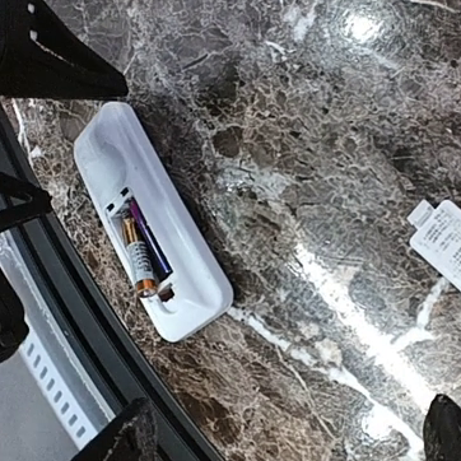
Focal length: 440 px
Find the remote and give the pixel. (152, 222)
